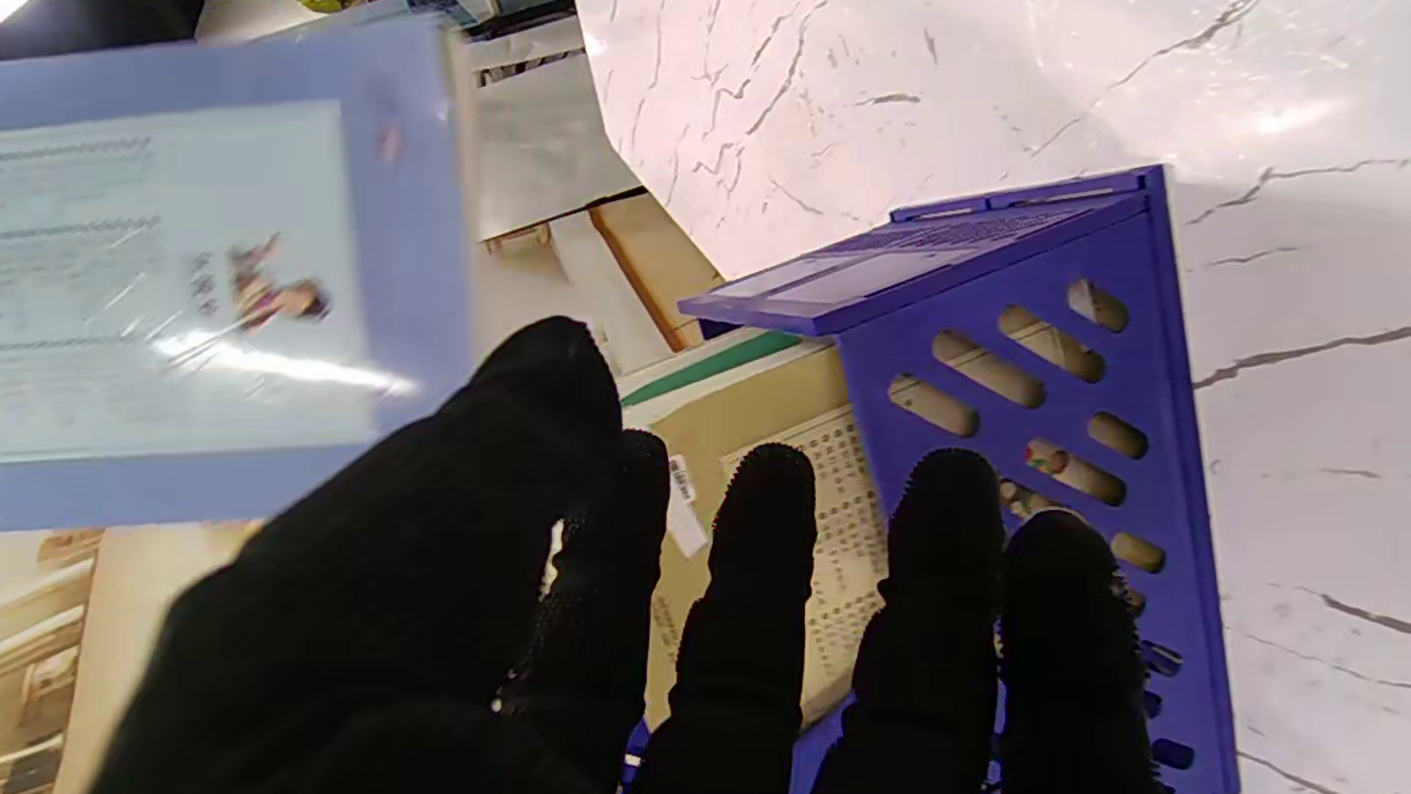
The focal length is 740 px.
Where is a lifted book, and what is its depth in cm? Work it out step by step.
Pixel: (171, 292)
Edge pixels: (159, 47), (184, 521)
Apparent span = √((184 - 159)² + (521 - 47)²) = 475 px
Physical span ≈ 14.5 cm
Distance = focal length · physical span / apparent span = 740 · 14.5 / 475 = 22.6 cm
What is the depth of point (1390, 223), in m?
0.180
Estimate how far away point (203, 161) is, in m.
0.221
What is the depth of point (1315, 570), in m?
0.236
